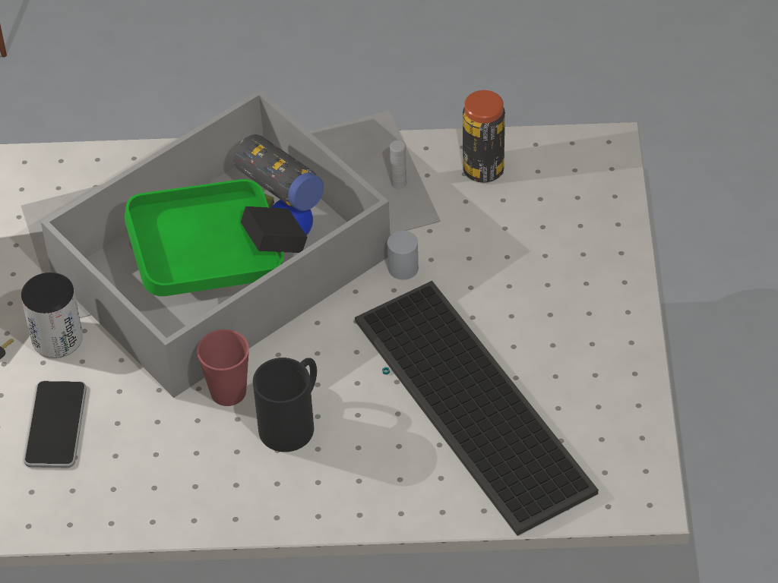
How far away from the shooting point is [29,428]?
329.5 centimetres

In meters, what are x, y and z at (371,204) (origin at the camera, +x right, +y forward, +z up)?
(-0.026, 3.426, 0.126)

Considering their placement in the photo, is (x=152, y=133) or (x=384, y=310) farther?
(x=152, y=133)

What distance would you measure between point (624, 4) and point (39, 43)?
121.8 cm

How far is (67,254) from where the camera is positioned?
3366mm

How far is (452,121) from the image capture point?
4721mm

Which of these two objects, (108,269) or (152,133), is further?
(152,133)

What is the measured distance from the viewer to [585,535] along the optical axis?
10.387 feet

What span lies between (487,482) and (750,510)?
1036 millimetres

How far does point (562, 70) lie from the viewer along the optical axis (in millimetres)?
4804

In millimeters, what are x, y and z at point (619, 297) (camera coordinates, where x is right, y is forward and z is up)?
(334, 3425, -9)

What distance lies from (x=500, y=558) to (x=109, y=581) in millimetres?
671

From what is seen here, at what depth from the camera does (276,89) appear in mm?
4791

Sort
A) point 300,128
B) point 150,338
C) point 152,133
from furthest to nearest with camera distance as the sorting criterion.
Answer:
point 152,133 > point 300,128 > point 150,338

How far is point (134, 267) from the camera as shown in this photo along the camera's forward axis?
3.48 m

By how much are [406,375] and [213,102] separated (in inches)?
62.06

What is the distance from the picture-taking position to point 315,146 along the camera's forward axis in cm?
347.2
